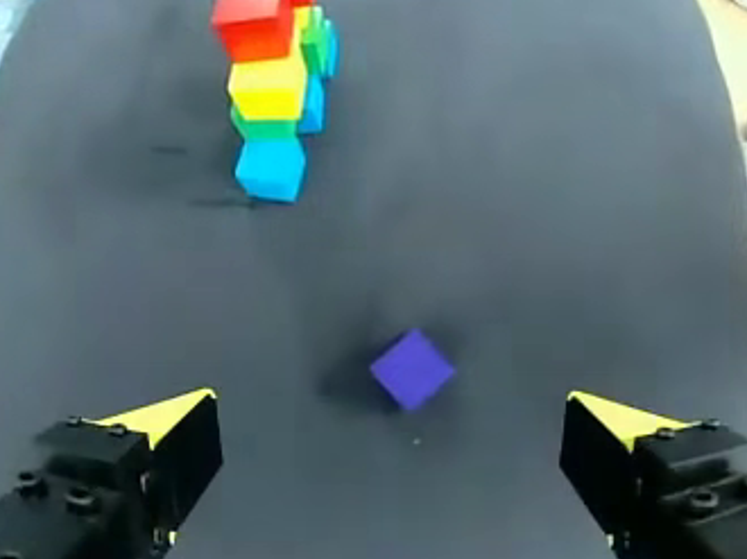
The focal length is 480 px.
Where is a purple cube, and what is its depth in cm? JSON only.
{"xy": [408, 372], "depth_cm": 22.2}
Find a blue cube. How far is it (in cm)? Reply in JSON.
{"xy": [272, 164], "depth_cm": 26.0}
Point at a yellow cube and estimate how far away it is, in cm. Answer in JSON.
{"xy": [268, 89], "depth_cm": 21.2}
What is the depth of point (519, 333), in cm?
25.5
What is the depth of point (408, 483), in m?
0.230
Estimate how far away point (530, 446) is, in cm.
23.4
